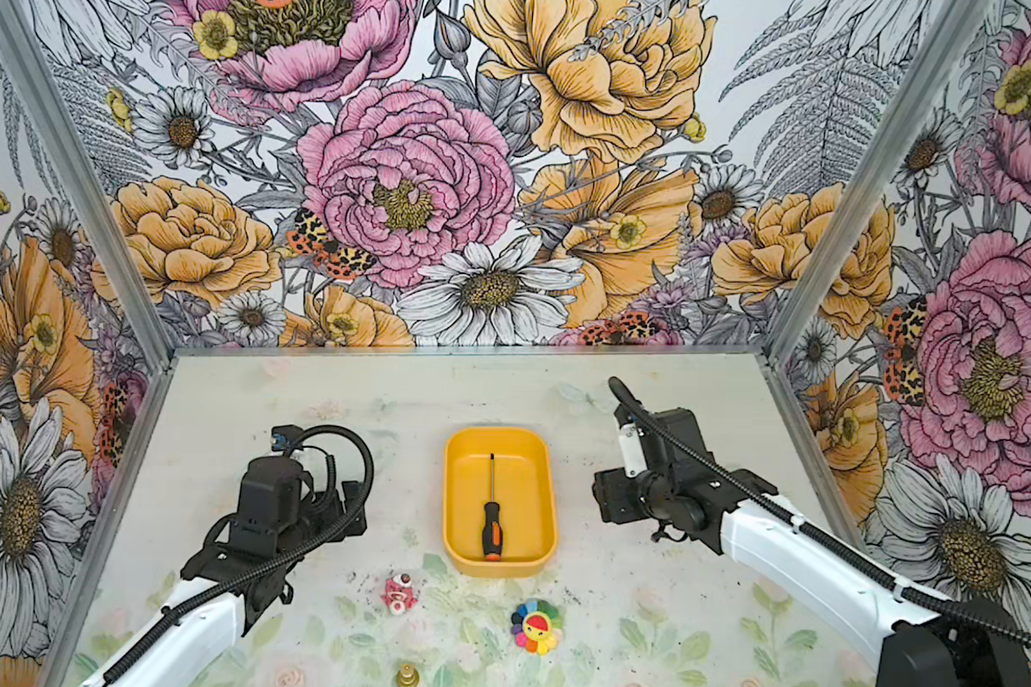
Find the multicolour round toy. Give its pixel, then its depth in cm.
(536, 624), 88.0 cm
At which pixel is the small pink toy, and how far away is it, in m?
(399, 597), 0.880 m
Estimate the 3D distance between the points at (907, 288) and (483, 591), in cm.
75.7
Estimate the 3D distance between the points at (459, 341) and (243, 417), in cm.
43.3
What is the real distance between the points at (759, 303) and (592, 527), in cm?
55.7
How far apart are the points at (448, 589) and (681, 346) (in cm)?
70.8
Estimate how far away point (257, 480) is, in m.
0.645
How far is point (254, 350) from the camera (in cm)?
128.2
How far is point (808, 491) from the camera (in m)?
1.049
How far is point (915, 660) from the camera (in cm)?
42.6
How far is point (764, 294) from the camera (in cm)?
119.2
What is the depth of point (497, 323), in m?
1.236
